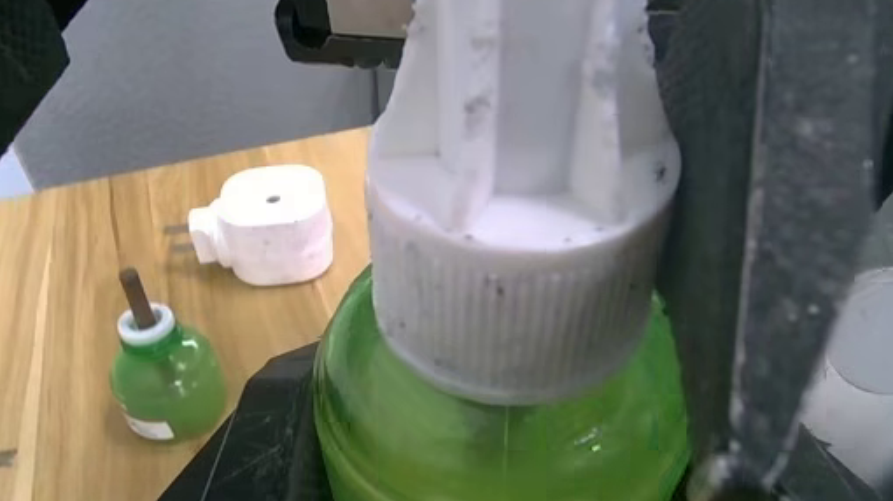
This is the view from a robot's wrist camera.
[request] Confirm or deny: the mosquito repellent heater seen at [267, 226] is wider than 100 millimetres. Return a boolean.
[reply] False
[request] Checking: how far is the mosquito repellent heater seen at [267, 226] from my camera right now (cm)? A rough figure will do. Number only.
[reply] 35
